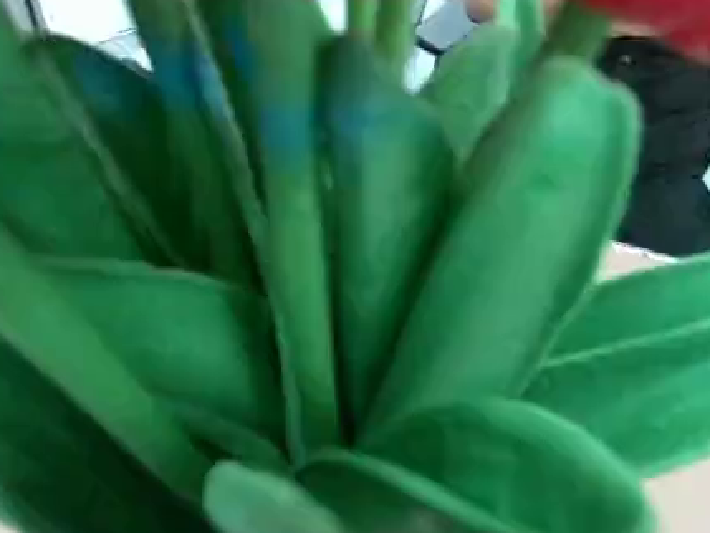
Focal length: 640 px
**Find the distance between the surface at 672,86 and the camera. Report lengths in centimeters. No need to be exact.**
The camera is 92 cm from the surface at 672,86.

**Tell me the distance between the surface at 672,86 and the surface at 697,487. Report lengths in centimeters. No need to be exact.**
It's about 63 cm.

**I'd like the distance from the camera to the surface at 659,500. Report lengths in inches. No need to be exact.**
Close to 19 in.

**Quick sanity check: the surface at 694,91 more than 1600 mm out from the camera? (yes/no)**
No.

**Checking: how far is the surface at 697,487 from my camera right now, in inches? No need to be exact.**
Somewhere near 20 in.

